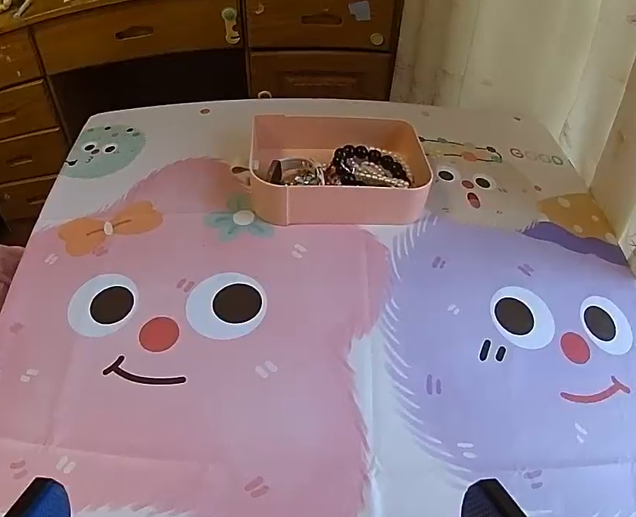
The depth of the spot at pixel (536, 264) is 44.0cm.
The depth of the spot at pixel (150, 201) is 47.1cm.
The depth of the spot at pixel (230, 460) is 29.7cm.
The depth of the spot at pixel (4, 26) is 82.5cm.
